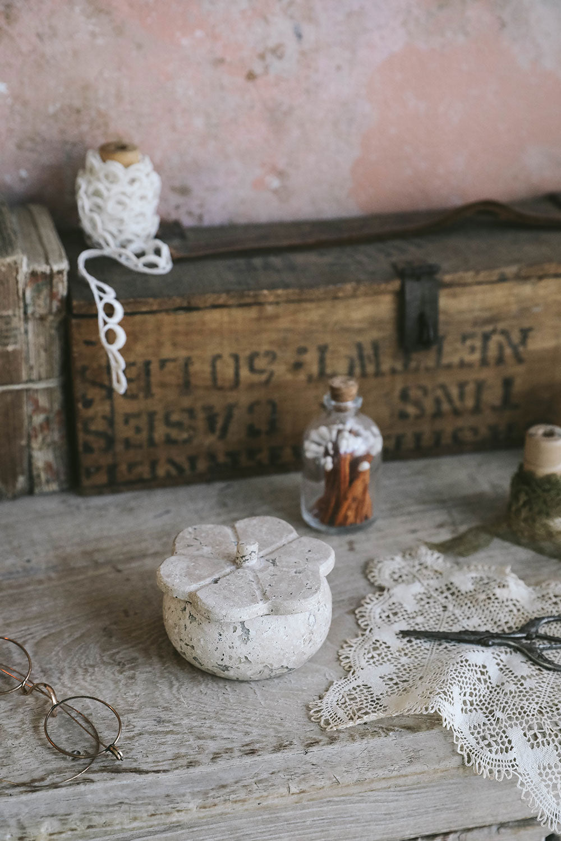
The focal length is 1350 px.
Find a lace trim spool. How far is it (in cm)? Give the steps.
Location: (119, 232)
Opposite edges: (116, 391), (119, 144)
Apparent span = √((119 − 116)² + (391 − 144)²) = 247 px
Real span ≈ 17.9 cm
Depth = focal length × real span / apparent span = 1350 × 17.9 / 247 = 97.8 cm
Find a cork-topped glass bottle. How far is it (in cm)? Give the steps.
Location: (340, 462)
Opposite edges: (337, 531), (345, 377)
Apparent span = √((345 − 337)² + (531 − 377)²) = 154 px
Real span ≈ 10.8 cm
Depth = focal length × real span / apparent span = 1350 × 10.8 / 154 = 94.7 cm
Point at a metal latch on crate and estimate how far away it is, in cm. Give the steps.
Location: (418, 304)
Opposite edges: (417, 263), (419, 350)
Apparent span = √((419 − 417)² + (350 − 263)²) = 87 px
Real span ≈ 6.3 cm
Depth = focal length × real span / apparent span = 1350 × 6.3 / 87 = 97.8 cm
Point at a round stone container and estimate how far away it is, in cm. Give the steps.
Location: (247, 598)
Opposite edges: (164, 600), (330, 595)
Apparent span = √((330 − 164)² + (600 − 595)²) = 166 px
Real span ≈ 10.0 cm
Depth = focal length × real span / apparent span = 1350 × 10.0 / 166 = 81.3 cm
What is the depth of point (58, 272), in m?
0.929
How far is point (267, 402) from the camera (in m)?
0.996
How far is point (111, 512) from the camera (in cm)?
97.7
